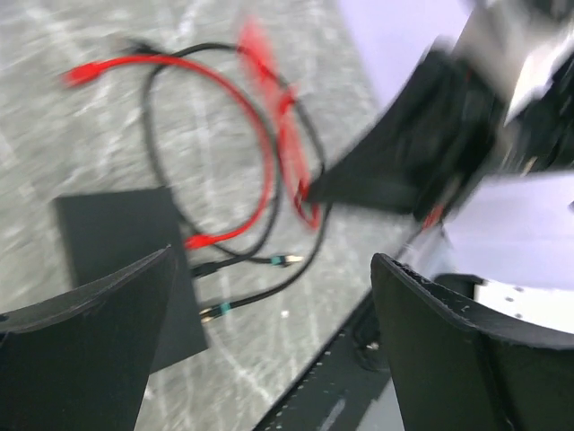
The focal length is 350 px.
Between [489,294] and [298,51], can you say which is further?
[298,51]

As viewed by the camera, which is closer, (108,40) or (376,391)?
(108,40)

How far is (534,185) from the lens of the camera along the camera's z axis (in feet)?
2.057

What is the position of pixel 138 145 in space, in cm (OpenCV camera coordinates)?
(-14.6, -7.1, 34.7)

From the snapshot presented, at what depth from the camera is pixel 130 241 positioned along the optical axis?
300mm

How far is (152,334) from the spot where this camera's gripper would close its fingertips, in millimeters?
54

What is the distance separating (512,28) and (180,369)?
1.165ft

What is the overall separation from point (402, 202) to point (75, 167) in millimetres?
273

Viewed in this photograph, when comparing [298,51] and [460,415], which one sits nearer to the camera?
[460,415]

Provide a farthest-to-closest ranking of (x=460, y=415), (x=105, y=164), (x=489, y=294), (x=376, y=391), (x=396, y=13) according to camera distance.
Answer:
(x=396, y=13), (x=376, y=391), (x=489, y=294), (x=105, y=164), (x=460, y=415)

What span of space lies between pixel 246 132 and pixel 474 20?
30.3 centimetres

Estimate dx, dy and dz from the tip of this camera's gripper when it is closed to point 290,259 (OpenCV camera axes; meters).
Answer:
(0.011, 0.034, 0.297)

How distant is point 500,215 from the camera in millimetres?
687

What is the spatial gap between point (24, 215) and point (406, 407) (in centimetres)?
30.2

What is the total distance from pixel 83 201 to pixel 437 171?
0.862ft

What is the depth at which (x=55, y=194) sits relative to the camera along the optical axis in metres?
0.291

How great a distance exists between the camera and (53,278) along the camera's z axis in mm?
279

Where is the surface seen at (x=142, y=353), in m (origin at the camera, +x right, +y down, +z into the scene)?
(-0.048, 0.045, 0.116)

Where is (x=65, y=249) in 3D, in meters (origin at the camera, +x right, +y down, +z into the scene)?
(-0.170, 0.024, 0.268)

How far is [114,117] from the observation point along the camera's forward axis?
33.6 centimetres

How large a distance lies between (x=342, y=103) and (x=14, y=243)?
50.6cm

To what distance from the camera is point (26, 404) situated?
6.7cm

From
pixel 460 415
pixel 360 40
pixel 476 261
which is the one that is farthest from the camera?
pixel 476 261

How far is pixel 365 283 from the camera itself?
55.4 centimetres

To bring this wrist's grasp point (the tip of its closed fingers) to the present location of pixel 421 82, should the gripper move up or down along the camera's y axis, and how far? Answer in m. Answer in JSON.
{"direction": "up", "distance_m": 0.095}

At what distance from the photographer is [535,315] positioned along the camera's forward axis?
1.337ft

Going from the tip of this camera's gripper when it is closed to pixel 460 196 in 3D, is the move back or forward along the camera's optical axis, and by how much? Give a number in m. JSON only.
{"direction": "forward", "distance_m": 0.059}
